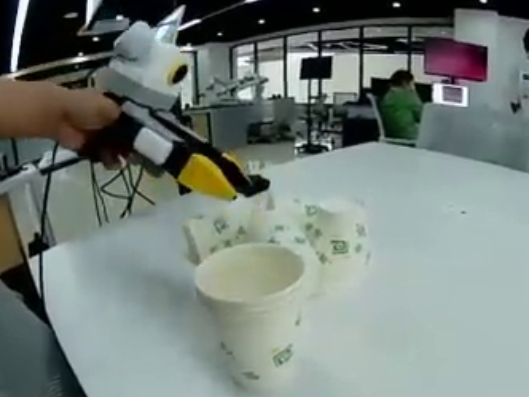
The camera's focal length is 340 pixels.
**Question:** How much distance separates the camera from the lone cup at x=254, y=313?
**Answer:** 0.197m

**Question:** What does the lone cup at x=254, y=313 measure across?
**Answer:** 0.061m

